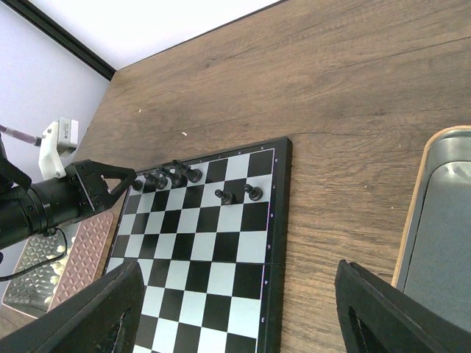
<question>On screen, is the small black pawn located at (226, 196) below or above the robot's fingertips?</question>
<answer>Above.</answer>
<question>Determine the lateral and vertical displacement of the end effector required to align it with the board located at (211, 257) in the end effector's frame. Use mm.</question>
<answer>Left 28 mm, down 141 mm.</answer>
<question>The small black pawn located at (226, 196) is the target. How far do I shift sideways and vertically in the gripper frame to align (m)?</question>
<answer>Left 0.013 m, down 0.087 m.</answer>
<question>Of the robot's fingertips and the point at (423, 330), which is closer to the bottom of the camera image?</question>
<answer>The point at (423, 330).</answer>
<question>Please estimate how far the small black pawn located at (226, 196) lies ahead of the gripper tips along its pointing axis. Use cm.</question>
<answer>21.3 cm.</answer>
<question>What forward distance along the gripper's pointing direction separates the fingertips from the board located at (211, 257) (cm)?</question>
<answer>17.3 cm.</answer>
